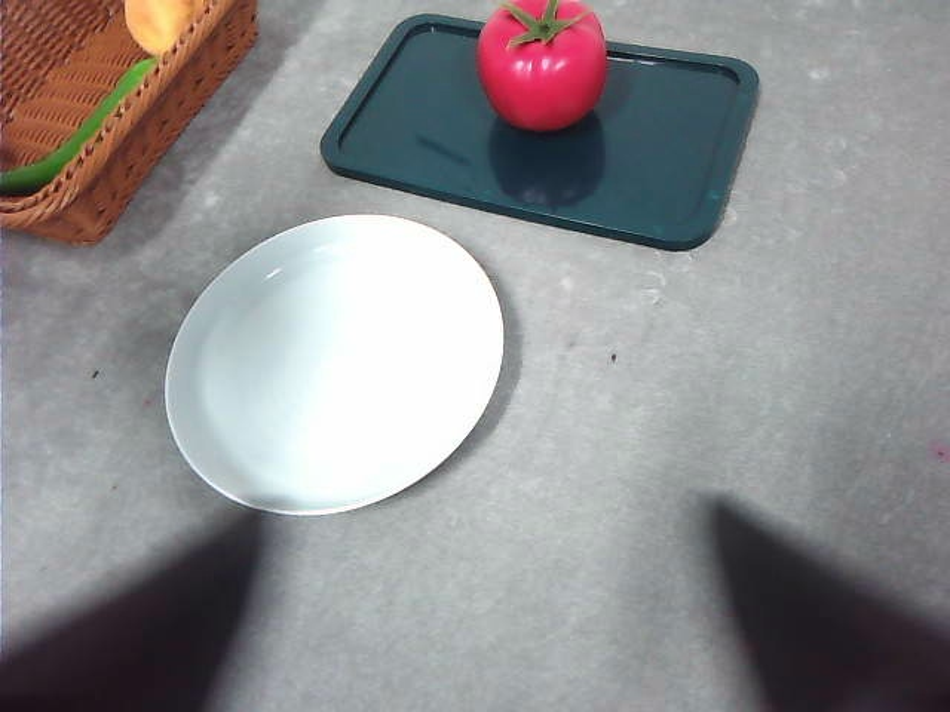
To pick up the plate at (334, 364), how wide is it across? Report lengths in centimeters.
about 18.4 centimeters
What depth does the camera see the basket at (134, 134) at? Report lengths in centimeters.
about 43.9 centimeters
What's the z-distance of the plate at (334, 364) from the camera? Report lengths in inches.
about 14.8 inches
